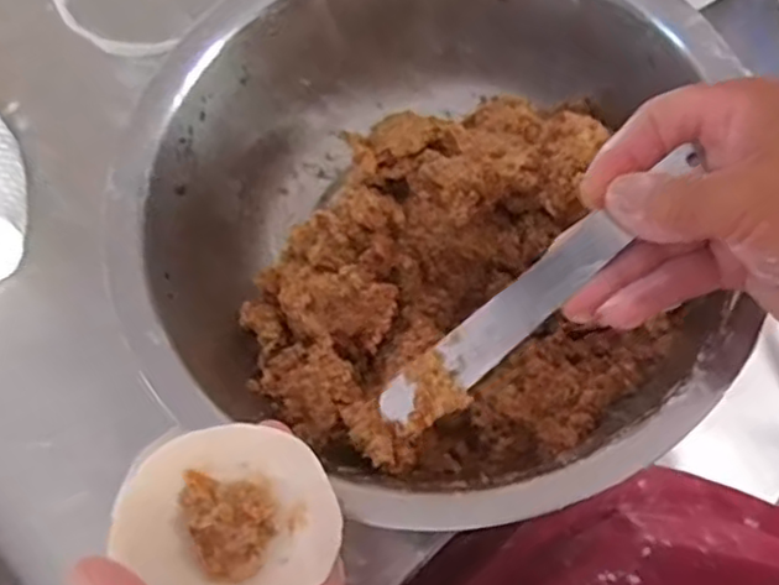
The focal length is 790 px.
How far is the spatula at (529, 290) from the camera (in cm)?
30.3
